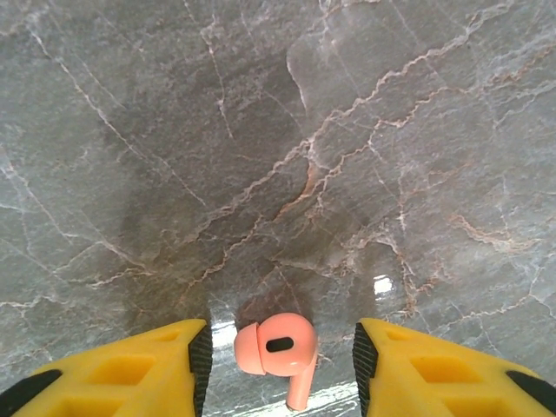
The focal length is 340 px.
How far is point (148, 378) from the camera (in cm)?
6.1
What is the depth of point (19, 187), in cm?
7.6
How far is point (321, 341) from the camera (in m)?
0.100
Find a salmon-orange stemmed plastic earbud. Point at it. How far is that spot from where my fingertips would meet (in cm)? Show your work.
Where the fingertips would meet: pixel (282, 333), depth ≈ 9.3 cm
Salmon-orange stemmed plastic earbud: pixel (279, 347), depth ≈ 8.3 cm
Ahead = object depth - fingertip depth = 8.3 - 9.3 = -1.0 cm
Right of the fingertips ≈ -0.1 cm
Down from the fingertips ≈ -0.1 cm
Total distance = sqrt(ahead^2 + right^2 + down^2) = sqrt((-1.0)^2 + (-0.1)^2 + (-0.1)^2) = 1.0 cm
